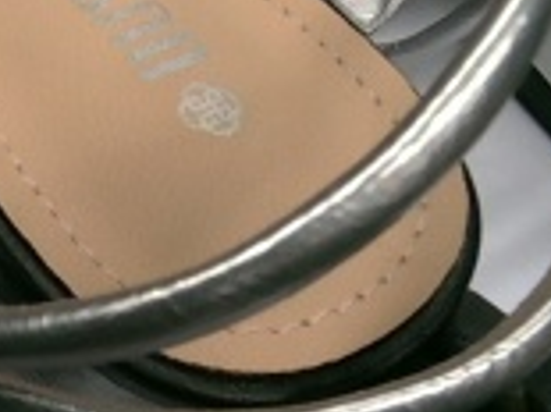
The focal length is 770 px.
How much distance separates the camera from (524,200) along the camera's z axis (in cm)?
16.3

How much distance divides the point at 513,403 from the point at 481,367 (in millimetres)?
12

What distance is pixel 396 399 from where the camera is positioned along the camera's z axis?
6.3 centimetres

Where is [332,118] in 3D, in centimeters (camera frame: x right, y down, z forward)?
(0.5, -0.9, 8.5)

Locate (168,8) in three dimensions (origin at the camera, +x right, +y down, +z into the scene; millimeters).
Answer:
(-12, -22, 90)

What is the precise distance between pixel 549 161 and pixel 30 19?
0.391ft

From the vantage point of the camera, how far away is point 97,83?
0.081 meters

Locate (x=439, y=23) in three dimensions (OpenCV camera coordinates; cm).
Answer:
(3.3, -3.8, 18.1)

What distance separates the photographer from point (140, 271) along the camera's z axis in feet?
0.225

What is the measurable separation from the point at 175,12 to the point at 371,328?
43 mm

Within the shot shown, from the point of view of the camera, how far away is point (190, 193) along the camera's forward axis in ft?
0.248

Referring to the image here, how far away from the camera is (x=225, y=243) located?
0.073 metres

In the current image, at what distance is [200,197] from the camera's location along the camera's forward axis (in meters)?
0.075

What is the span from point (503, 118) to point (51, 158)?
12.1cm

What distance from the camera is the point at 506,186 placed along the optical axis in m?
0.164

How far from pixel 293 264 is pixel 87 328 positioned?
15 mm

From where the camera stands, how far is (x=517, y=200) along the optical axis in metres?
0.162
